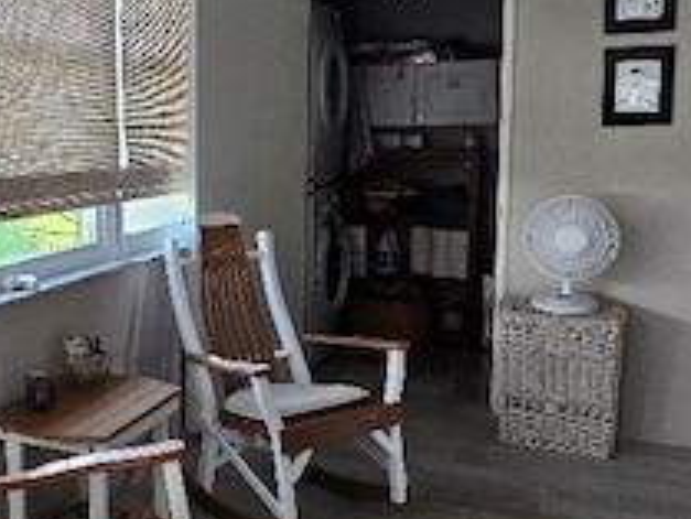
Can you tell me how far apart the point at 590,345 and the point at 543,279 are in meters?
0.42

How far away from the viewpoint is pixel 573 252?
3770 mm

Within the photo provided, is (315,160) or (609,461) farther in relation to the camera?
(315,160)

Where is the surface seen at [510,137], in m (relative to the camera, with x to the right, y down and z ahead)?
(0.65, -0.53, 4.07)

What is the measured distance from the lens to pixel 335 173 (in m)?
5.28

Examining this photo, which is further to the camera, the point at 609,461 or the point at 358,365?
the point at 358,365

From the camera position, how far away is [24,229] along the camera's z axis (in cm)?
269

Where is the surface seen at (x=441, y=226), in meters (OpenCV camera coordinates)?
(0.49, -0.20, 5.47)

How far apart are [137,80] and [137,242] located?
624 millimetres

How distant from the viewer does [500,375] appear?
3.96 metres

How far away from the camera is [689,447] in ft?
13.4

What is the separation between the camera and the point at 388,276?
548 centimetres

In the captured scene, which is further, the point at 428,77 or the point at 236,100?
the point at 428,77

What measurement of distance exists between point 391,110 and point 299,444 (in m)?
2.95

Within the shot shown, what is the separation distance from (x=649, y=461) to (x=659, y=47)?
161cm

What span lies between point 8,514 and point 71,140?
1158 mm

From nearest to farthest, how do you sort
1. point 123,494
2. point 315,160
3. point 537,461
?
point 123,494 < point 537,461 < point 315,160

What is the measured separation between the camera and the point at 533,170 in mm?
4074

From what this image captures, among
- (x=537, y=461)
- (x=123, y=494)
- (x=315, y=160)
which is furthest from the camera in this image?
(x=315, y=160)

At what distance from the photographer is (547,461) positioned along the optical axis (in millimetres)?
3787

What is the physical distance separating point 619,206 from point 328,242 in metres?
1.60

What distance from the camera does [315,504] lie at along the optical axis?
3182 millimetres

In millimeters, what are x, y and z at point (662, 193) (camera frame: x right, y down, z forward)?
(1189, -276, 3967)
